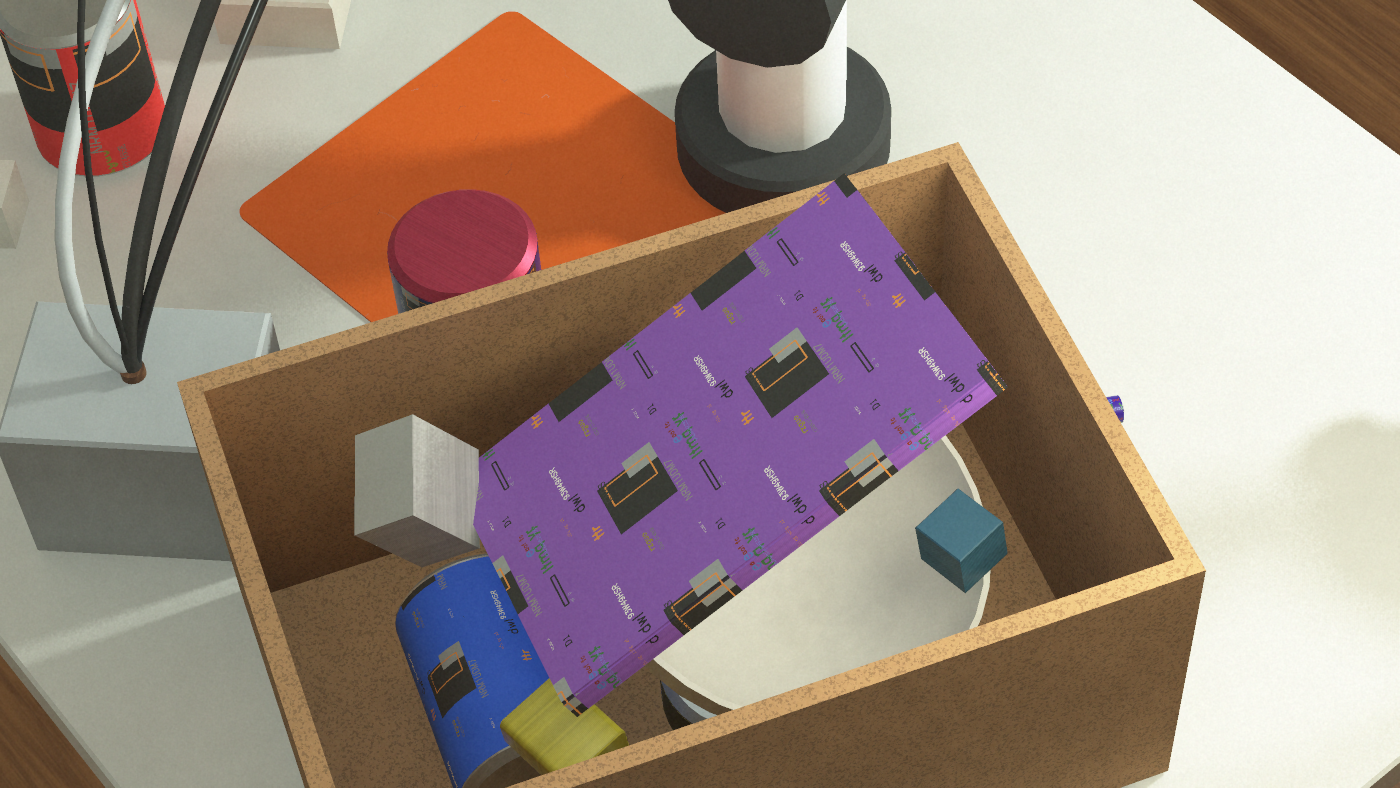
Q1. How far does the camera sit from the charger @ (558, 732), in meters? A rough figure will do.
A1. Its depth is about 1.2 metres.

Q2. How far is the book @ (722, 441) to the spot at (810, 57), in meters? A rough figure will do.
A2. Close to 0.3 metres.

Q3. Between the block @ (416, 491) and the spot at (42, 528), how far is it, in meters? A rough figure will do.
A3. I'd say 0.3 metres.

